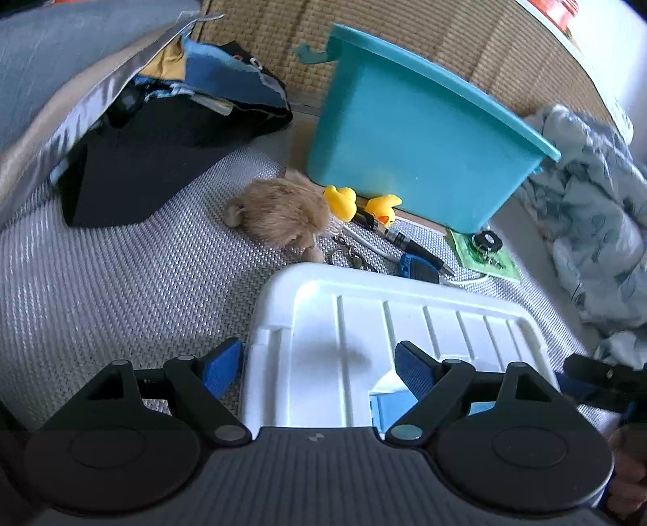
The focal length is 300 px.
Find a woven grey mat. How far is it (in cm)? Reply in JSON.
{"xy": [121, 291], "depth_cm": 15.4}
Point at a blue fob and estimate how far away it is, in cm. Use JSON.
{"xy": [417, 267], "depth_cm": 24.3}
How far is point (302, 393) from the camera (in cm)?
14.1
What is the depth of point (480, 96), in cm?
19.2
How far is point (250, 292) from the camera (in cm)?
18.7
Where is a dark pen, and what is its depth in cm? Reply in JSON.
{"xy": [409, 243], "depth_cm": 26.5}
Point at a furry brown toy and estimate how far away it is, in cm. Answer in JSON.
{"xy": [283, 215], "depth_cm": 19.5}
